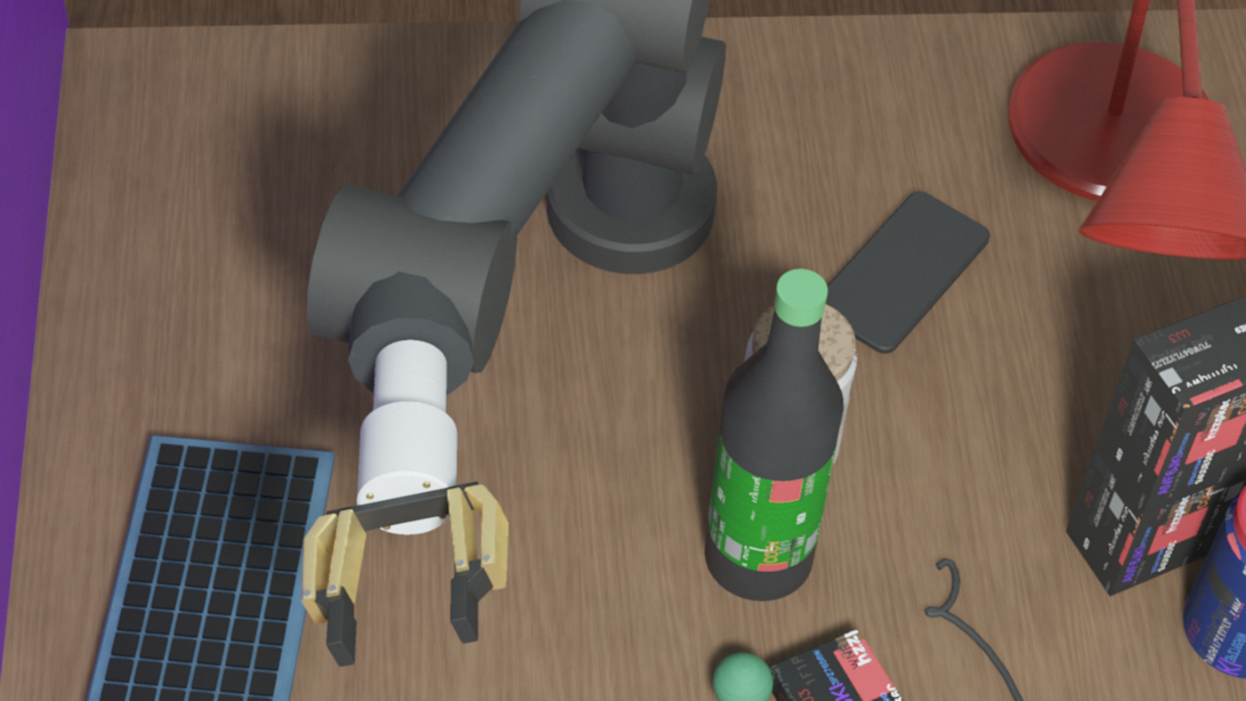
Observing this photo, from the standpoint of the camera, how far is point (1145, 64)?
1.947 meters

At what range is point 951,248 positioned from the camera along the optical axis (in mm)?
1838

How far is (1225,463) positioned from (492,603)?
0.497 metres

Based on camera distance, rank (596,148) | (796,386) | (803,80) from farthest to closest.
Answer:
(803,80) → (596,148) → (796,386)

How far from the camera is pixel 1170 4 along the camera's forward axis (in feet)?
10.805

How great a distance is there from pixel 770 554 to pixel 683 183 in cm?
34.7

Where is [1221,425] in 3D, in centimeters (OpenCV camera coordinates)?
(37.9, 4.8, 153.2)

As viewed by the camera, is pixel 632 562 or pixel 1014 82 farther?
pixel 1014 82

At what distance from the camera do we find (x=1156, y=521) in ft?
5.267

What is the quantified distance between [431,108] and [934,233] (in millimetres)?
407

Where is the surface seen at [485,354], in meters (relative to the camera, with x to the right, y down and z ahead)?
(-0.086, 0.003, 1.522)

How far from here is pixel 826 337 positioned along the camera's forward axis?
5.353 feet

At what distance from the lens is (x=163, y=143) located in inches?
73.99

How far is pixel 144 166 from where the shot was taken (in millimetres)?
1865

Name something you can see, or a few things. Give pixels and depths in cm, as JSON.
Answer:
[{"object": "bottle", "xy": [775, 452], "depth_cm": 151.1}]

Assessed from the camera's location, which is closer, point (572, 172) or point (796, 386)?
point (796, 386)

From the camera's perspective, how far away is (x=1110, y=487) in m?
1.615

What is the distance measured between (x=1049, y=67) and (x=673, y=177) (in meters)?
0.354
